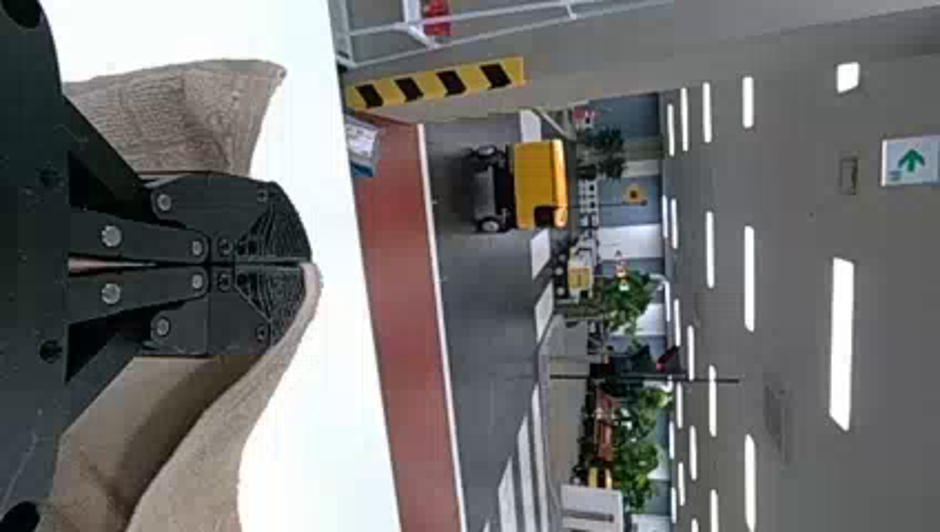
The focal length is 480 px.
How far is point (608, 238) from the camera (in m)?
12.22
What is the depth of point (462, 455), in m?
3.51
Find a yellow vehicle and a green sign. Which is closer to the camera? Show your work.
Yellow vehicle: pixel (542, 187), depth ≈ 392.8 cm
Green sign: pixel (912, 162), depth ≈ 232.5 cm
Depths: 232.5 < 392.8
Closer to the camera: green sign
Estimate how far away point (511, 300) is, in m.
5.35
